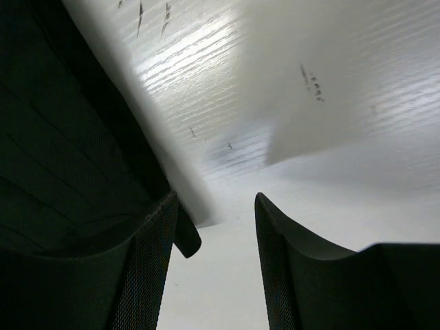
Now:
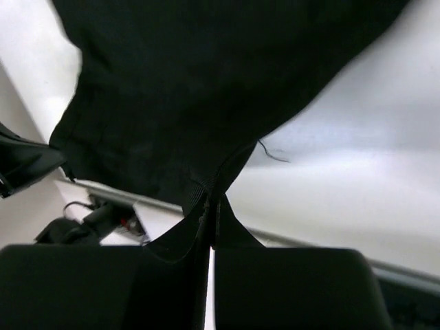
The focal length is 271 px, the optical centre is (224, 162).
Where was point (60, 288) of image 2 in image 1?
on the gripper
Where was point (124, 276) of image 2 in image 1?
on the gripper
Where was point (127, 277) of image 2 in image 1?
on the gripper
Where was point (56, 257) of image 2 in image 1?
on the gripper
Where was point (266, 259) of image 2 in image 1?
on the gripper
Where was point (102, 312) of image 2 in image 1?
on the gripper
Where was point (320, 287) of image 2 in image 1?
on the gripper
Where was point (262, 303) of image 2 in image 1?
on the gripper
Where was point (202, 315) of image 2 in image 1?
on the gripper
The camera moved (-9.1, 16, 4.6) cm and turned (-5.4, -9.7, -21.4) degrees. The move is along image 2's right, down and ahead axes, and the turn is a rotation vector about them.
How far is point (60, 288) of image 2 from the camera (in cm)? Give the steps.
In image 1: it moves with the camera, so can't triangulate
Estimated depth ≈ 3.1 cm
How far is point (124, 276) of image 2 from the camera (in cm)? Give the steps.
In image 1: it moves with the camera, so can't triangulate
Estimated depth ≈ 3.2 cm
